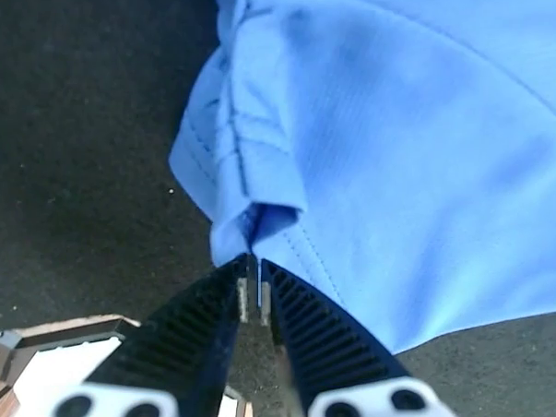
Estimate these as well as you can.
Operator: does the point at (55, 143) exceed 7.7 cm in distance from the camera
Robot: Yes
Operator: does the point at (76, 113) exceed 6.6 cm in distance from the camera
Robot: Yes
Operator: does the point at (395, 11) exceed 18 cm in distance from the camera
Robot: No
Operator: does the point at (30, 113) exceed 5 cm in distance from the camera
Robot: Yes
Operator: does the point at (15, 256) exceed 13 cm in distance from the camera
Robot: Yes
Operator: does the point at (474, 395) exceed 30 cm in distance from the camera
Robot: No
